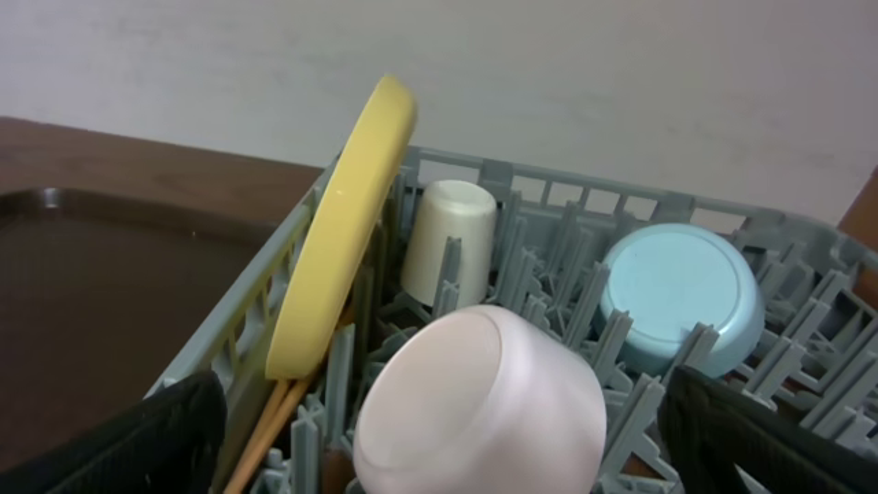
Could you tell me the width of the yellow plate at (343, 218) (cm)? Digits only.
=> 2.4
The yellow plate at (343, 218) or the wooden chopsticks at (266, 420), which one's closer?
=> yellow plate
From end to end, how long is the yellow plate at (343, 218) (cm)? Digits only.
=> 14.9
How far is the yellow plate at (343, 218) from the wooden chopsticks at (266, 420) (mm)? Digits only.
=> 136
